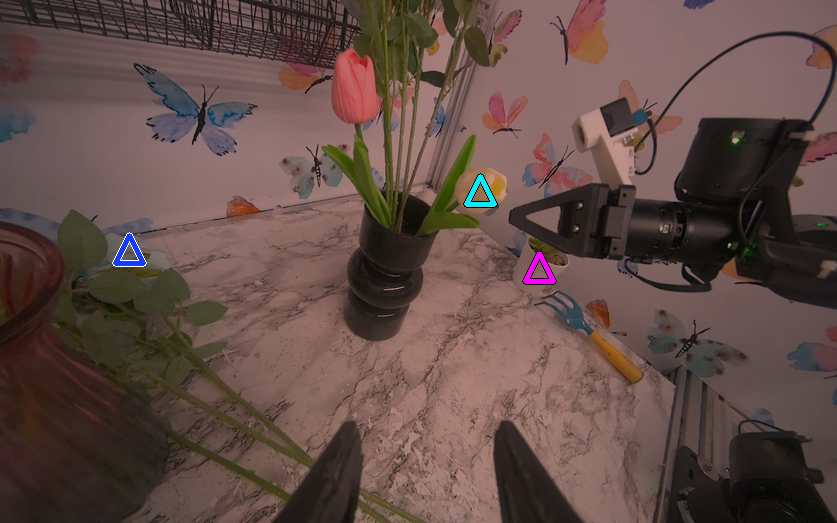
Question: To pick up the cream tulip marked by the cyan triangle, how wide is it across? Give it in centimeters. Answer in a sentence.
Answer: I'd estimate 4.0 cm.

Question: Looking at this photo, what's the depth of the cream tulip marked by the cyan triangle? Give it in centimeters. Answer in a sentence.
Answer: The cream tulip marked by the cyan triangle sits about 21.8 cm away.

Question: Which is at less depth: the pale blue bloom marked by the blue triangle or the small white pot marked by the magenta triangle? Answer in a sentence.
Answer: That would be the pale blue bloom.

